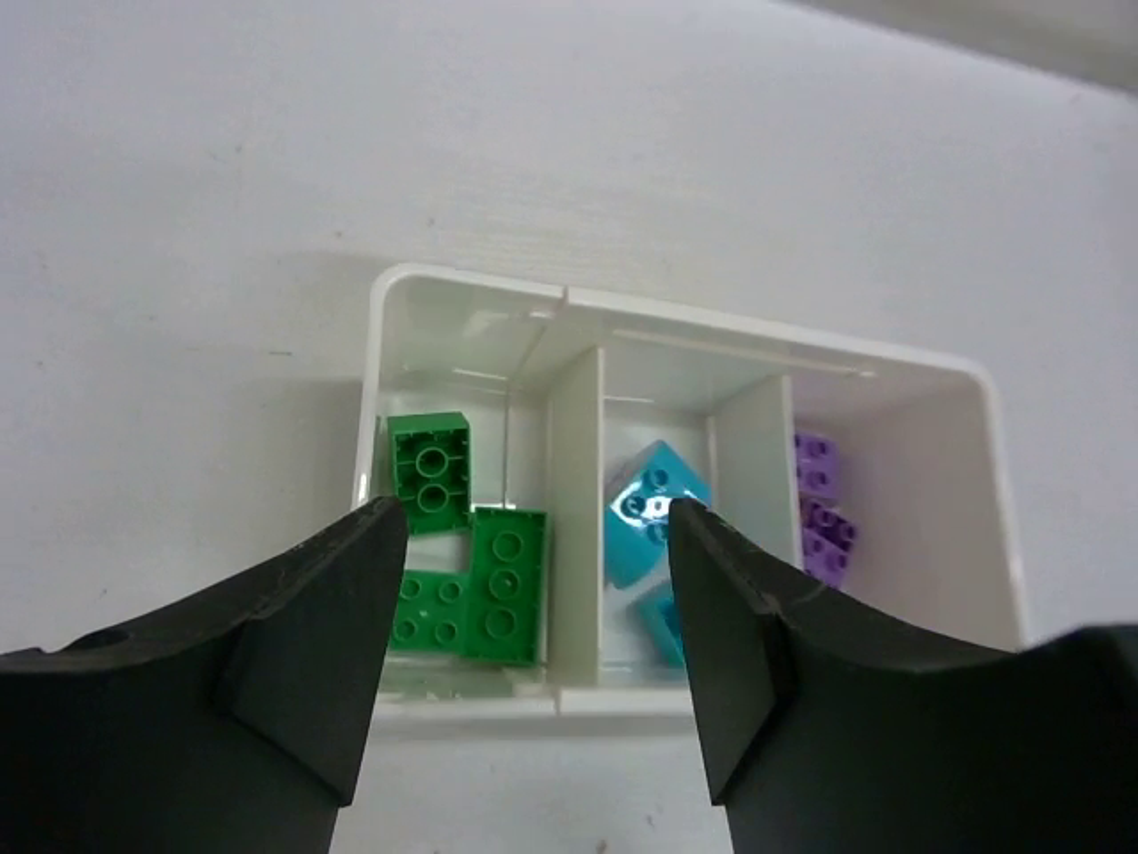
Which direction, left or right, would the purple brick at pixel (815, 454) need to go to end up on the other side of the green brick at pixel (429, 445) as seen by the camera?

left

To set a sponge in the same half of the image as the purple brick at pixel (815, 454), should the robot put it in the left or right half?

right

